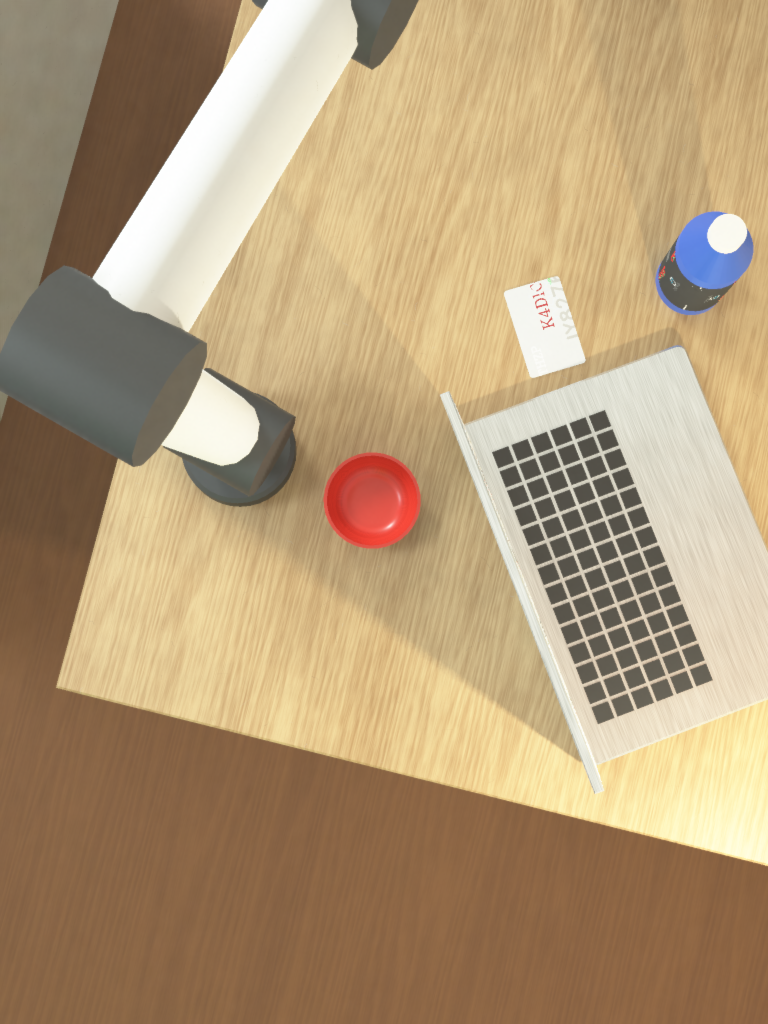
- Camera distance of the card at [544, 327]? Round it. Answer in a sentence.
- That's 141 cm.
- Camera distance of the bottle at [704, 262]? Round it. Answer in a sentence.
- That's 129 cm.
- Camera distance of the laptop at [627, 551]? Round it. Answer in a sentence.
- That's 137 cm.
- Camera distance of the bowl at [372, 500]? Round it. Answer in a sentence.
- That's 138 cm.
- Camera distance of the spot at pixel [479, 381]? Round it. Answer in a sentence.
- That's 140 cm.
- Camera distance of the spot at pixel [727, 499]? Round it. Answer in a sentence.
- That's 138 cm.
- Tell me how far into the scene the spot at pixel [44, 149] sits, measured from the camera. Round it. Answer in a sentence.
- It's about 193 cm away.
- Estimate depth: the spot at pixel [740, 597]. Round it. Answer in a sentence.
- It's about 137 cm away.
